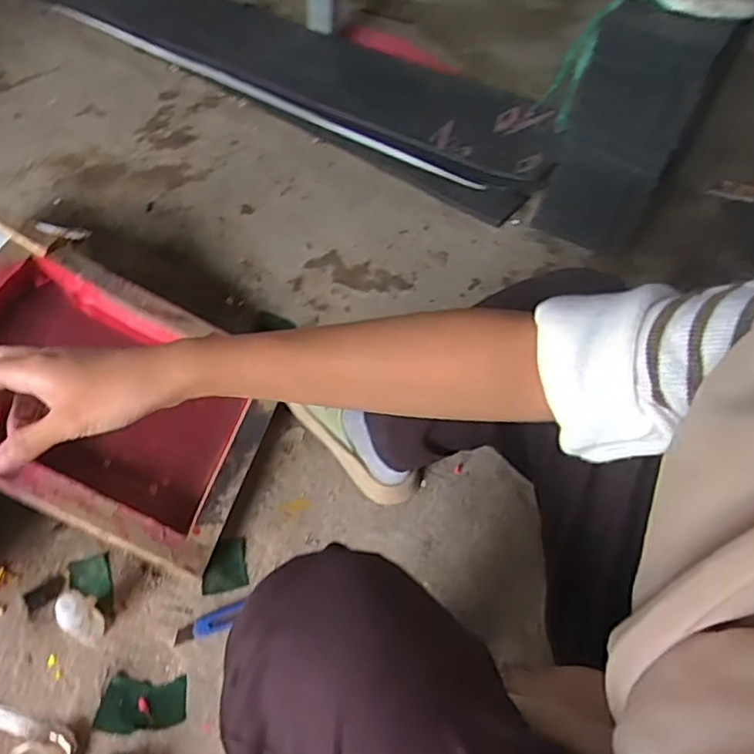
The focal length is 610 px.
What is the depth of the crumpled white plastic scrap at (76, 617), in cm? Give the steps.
Opposite edges: (79, 592), (79, 641)
True size ≈ 5.4 cm
Apparent size = 641 - 592 = 49 px
Depth = focal length × true size / apparent size = 610 × 5.4 / 49 = 67.2 cm
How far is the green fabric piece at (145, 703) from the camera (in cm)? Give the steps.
Opposite edges: (95, 714), (186, 714)
True size ≈ 9.9 cm
Apparent size = 186 - 95 = 91 px
Depth = focal length × true size / apparent size = 610 × 9.9 / 91 = 66.4 cm
